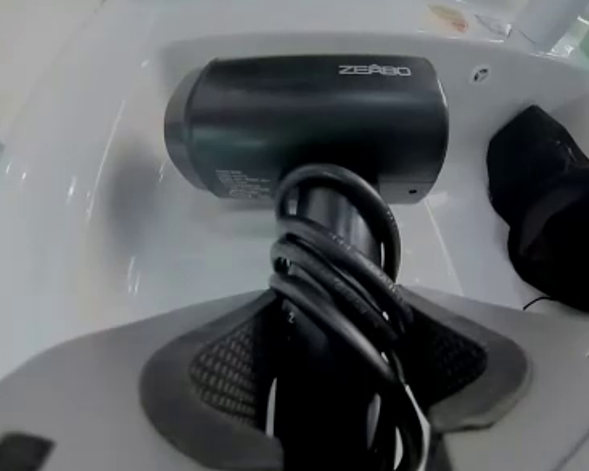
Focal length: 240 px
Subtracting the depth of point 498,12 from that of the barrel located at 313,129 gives -34 mm.
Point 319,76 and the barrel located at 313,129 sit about 25 mm from each other.
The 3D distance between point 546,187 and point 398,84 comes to 229 mm.
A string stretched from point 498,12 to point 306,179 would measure 294 mm.
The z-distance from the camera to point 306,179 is 101 mm.
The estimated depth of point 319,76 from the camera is 90 mm.
